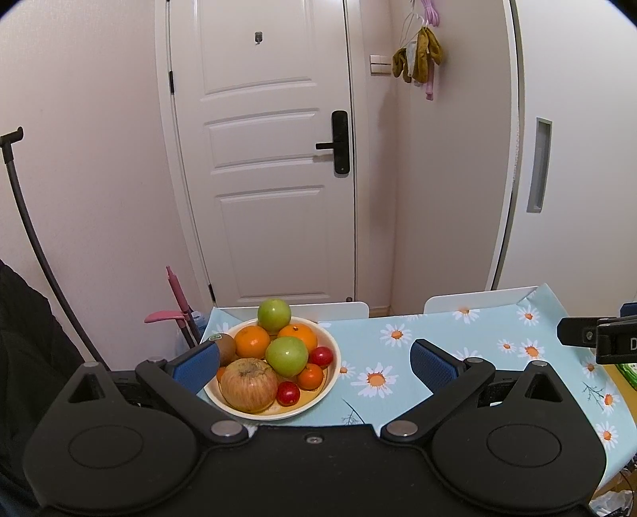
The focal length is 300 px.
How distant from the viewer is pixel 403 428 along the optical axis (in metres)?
0.06

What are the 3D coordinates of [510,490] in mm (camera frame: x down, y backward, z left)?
(40, -35, -36)

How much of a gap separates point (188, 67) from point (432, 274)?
4.342 feet

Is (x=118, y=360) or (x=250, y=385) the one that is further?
(x=118, y=360)

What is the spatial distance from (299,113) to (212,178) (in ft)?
1.60

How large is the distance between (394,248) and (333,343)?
1106mm

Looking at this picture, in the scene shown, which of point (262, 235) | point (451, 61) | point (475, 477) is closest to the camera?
point (475, 477)

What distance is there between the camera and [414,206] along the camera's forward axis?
42.11 inches

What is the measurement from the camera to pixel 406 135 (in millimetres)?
1039

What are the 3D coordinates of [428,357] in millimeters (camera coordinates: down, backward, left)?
(36, -120, -50)

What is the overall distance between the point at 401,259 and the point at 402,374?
978 mm

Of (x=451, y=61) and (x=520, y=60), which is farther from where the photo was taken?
(x=451, y=61)

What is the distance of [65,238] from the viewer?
0.59 m

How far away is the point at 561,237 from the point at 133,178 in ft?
4.46

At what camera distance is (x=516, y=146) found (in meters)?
0.44

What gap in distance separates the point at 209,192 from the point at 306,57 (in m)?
0.75

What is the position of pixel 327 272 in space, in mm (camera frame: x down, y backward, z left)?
(-17, -1514, -61)

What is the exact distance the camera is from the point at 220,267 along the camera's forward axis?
1492 mm

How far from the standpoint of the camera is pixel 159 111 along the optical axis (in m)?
1.05

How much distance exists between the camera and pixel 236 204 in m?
1.32

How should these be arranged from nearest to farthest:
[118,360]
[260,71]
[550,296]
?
[550,296], [118,360], [260,71]

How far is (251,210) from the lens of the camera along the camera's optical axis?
1.34 meters
